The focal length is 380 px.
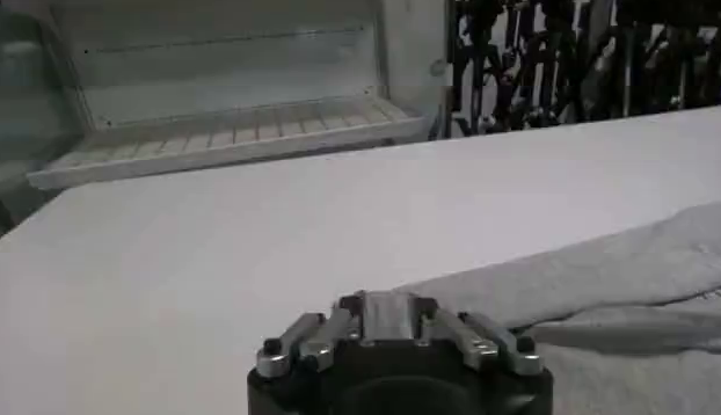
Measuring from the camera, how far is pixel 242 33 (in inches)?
45.12

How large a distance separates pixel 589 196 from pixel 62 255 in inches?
22.18

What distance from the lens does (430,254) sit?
1.132ft

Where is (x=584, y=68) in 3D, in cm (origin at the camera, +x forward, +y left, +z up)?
(135.0, -79.9, 49.3)

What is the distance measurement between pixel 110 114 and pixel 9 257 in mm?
906

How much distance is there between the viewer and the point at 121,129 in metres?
1.12

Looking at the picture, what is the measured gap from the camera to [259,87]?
1215 mm

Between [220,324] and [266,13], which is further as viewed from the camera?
[266,13]

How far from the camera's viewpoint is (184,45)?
3.676ft

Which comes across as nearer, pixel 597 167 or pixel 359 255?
pixel 359 255

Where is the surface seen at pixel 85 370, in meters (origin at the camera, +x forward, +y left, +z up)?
(0.251, 0.181, -0.107)

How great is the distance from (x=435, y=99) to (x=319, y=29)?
1.636ft

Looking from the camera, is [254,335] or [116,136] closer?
[254,335]

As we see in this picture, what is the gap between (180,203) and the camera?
1.571 feet

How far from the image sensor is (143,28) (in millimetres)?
1081

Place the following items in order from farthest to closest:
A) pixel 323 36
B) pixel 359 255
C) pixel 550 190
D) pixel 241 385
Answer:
pixel 323 36, pixel 550 190, pixel 359 255, pixel 241 385

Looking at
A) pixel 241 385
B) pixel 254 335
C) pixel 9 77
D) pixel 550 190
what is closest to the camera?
pixel 241 385

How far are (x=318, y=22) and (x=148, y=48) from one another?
1.632 feet

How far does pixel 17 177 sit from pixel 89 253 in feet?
2.02

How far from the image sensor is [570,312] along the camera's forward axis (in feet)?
0.87

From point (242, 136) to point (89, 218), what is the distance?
552 mm

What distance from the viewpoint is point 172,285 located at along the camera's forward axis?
327mm

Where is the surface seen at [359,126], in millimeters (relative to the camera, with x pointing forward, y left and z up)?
(960, 1, 201)
